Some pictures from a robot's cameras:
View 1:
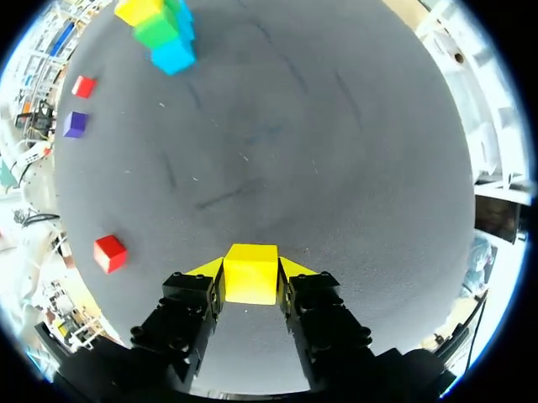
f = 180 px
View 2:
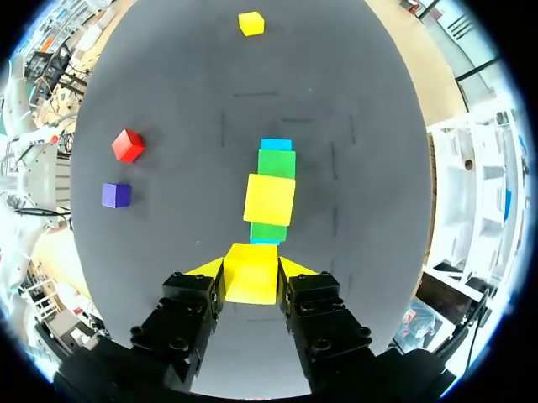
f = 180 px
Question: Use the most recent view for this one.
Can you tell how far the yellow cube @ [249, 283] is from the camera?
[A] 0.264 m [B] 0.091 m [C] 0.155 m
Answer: B

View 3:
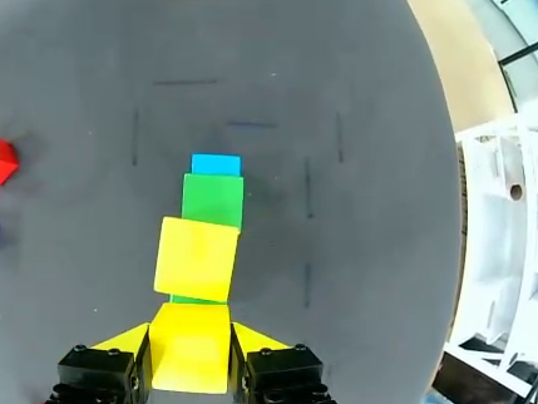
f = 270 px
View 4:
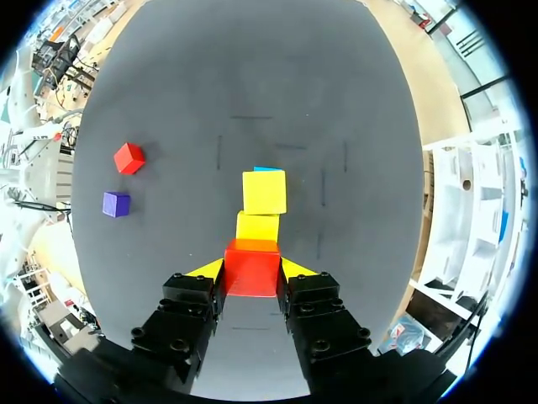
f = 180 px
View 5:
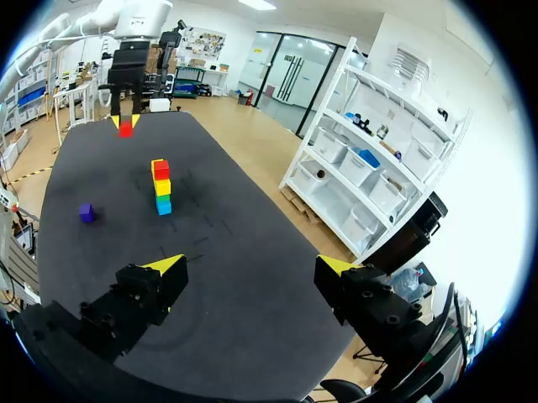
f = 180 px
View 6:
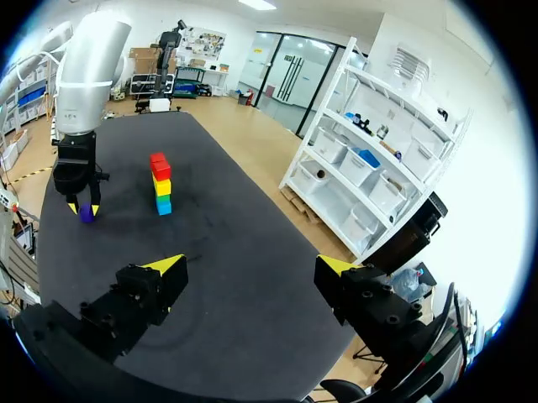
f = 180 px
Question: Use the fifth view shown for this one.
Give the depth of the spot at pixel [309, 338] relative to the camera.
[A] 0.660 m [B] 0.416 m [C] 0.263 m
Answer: C

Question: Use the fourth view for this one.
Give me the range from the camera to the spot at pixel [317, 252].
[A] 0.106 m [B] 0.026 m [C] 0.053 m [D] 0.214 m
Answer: D

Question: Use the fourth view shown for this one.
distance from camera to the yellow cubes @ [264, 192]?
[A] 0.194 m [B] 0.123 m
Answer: B

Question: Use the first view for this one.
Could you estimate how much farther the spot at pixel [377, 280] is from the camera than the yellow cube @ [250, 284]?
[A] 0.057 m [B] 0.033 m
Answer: B

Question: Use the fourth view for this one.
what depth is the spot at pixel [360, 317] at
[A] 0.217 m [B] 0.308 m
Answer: A

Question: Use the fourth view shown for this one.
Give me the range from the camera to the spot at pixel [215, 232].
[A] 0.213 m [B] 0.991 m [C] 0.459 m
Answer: A

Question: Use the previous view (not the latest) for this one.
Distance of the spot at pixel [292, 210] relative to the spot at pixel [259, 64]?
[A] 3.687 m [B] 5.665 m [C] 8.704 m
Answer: A

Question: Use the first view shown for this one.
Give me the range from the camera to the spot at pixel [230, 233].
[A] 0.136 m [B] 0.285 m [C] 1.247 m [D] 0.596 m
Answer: A

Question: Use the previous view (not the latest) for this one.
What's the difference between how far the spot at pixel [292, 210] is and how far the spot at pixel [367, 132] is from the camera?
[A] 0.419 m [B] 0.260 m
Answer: A

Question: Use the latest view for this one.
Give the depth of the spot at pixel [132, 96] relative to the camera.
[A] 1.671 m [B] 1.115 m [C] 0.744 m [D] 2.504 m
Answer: D

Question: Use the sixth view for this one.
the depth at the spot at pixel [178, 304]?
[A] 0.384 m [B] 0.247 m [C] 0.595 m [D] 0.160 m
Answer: B

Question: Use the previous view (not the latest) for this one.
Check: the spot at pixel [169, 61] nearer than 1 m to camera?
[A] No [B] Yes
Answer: A

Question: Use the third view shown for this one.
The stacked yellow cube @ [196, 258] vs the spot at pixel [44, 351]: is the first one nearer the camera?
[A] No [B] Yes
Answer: B

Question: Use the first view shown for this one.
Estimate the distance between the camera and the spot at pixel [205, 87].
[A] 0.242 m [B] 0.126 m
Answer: B

